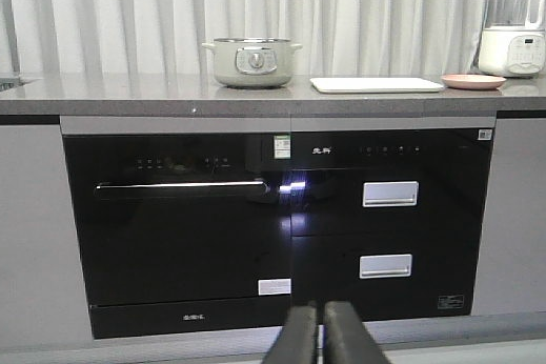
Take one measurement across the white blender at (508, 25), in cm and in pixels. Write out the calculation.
Physical size ≈ 22.1 cm
Edge pixels: (484, 24), (545, 28)
Apparent size = √((545 − 484)² + (28 − 24)²) = 61 px
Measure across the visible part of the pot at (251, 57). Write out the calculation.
Physical size ≈ 13.6 cm
Edge pixels: (251, 38), (251, 86)
Apparent size = 86 − 38 = 48 px
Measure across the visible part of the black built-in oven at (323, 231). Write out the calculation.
Physical size ≈ 116.2 cm
Edge pixels: (78, 236), (479, 228)
Apparent size = √((479 − 78)² + (236 − 228)²) = 401 px
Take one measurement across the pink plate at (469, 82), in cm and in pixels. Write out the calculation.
Physical size ≈ 17.5 cm
Edge pixels: (443, 82), (503, 82)
Apparent size = 503 − 443 = 60 px
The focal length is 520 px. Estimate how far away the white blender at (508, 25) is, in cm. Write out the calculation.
Depth = focal length × physical size ÷ apparent size = 520 × 22.1 ÷ 61 = 188.4 cm
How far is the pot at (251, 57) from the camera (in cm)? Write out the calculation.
Depth = focal length × physical size ÷ apparent size = 520 × 13.6 ÷ 48 = 147.3 cm
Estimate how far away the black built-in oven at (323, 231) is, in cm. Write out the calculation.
Depth = focal length × physical size ÷ apparent size = 520 × 116.2 ÷ 401 = 150.7 cm
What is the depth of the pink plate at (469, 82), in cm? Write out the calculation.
Depth = focal length × physical size ÷ apparent size = 520 × 17.5 ÷ 60 = 151.7 cm
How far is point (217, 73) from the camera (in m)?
1.550
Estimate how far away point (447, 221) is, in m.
1.579
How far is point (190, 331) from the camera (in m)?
1.578
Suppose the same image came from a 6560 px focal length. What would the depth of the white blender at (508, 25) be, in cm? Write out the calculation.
Depth = focal length × physical size ÷ apparent size = 6560 × 22.1 ÷ 61 = 2376.7 cm
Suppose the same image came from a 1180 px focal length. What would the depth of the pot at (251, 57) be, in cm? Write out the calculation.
Depth = focal length × physical size ÷ apparent size = 1180 × 13.6 ÷ 48 = 334.3 cm
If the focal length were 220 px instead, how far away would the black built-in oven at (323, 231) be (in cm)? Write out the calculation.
Depth = focal length × physical size ÷ apparent size = 220 × 116.2 ÷ 401 = 63.8 cm
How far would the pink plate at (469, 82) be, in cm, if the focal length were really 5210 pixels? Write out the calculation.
Depth = focal length × physical size ÷ apparent size = 5210 × 17.5 ÷ 60 = 1519.6 cm
